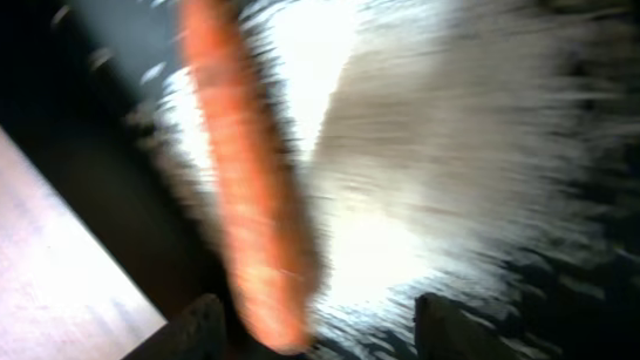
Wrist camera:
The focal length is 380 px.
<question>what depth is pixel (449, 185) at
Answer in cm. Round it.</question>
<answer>15 centimeters.</answer>
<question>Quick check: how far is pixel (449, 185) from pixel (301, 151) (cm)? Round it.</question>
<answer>6 centimeters.</answer>
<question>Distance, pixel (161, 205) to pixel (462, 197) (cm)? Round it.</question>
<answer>11 centimeters.</answer>
